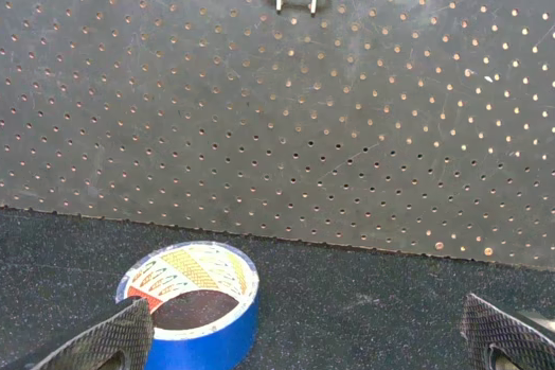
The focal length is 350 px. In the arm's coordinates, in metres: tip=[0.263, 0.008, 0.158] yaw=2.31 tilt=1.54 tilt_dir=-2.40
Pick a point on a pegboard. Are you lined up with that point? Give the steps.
Pegboard: at (421, 126)
Going straight down, the gripper lands: below the picture
Gap right in the picture ≈ 0.102 m
Gap up in the picture ≈ 0.236 m
Picture right, in the arm's axes = (cos(yaw), sin(yaw)) = (cos(2.31), sin(2.31)) = (-0.674, 0.739)
Picture up, in the arm's axes = (-sin(yaw), cos(yaw)) = (-0.739, -0.674)
Move = gap right * picture right + gap up * picture up = 0.102 * (-0.674, 0.739) + 0.236 * (-0.739, -0.674) = (-0.243, -0.084) m
Target = tip + move = (0.263, 0.008) + (-0.243, -0.084) = (0.020, -0.076) m
Distance to move = sqrt((-0.243)^2 + (-0.084)^2) = 0.257 m
Lined up (within 0.02 m)? 0.257 >= 0.02, so no
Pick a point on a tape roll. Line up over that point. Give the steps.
Tape roll: at (195, 279)
Going straight down, the gripper lands: below the picture
Gap right in the picture ≈ -0.081 m
Gap up in the picture ≈ 0.138 m
Picture right, in the arm's axes = (cos(yaw), sin(yaw)) = (cos(2.31), sin(2.31)) = (-0.674, 0.739)
Picture up, in the arm's axes = (-sin(yaw), cos(yaw)) = (-0.739, -0.674)
Move = gap right * picture right + gap up * picture up = -0.081 * (-0.674, 0.739) + 0.138 * (-0.739, -0.674) = (-0.047, -0.153) m
Target = tip + move = (0.263, 0.008) + (-0.047, -0.153) = (0.216, -0.145) m
Distance to move = sqrt((-0.047)^2 + (-0.153)^2) = 0.160 m
Lined up before the move (within 0.02 m)? 0.160 >= 0.02, so no
